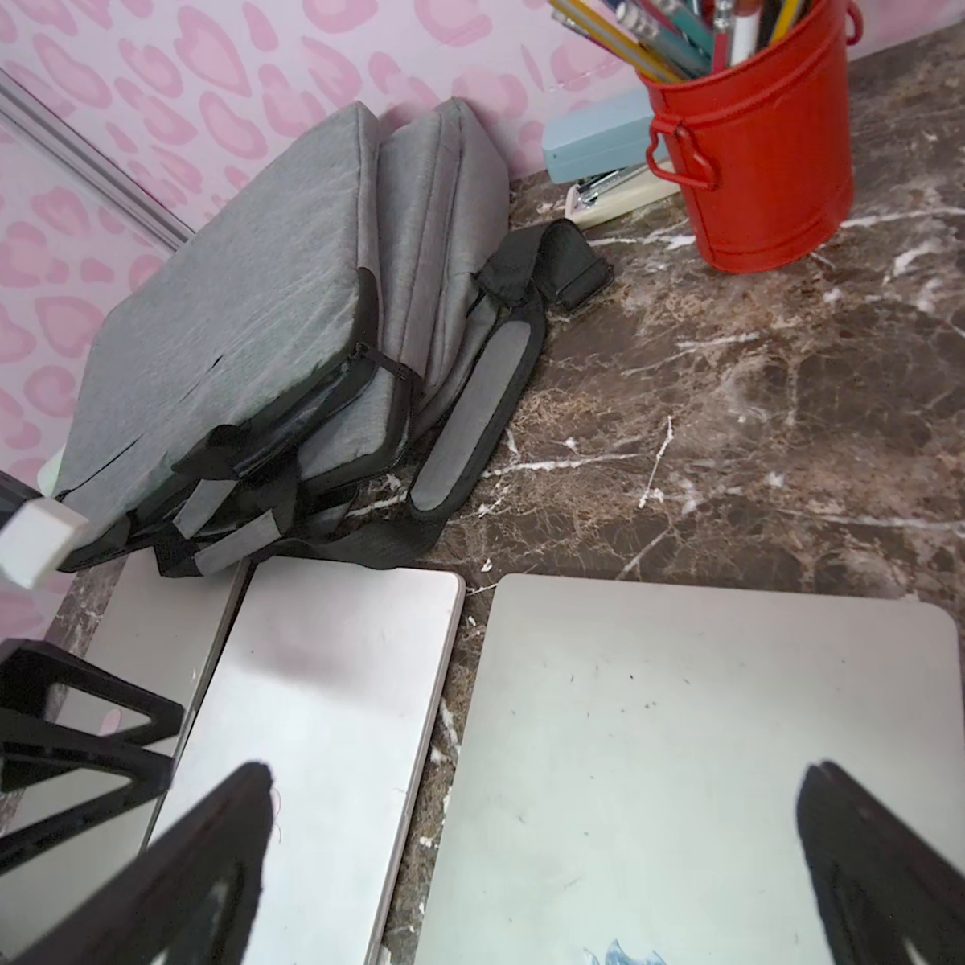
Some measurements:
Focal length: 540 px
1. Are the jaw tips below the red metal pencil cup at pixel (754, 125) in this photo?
yes
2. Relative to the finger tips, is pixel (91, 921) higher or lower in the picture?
lower
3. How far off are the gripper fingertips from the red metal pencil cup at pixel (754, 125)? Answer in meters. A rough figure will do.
0.29 m
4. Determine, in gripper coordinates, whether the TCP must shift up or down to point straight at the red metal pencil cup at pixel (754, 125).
up
